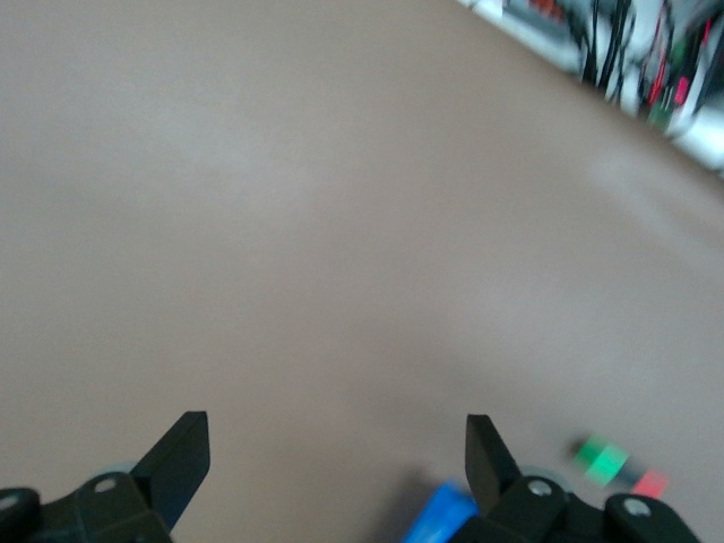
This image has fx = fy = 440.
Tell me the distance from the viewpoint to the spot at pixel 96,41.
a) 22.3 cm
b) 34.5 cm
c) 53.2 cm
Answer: c)
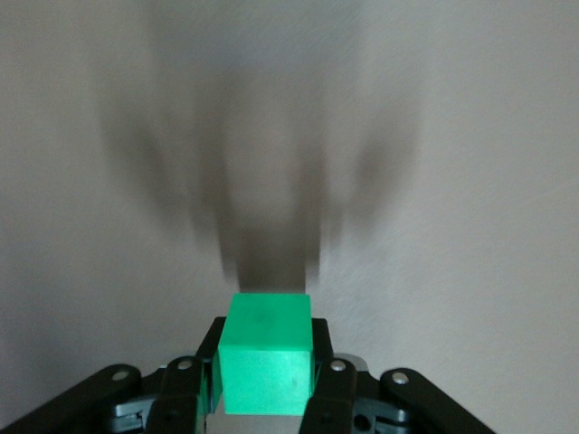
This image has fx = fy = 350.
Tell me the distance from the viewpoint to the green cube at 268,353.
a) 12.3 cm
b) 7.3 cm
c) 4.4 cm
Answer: a)
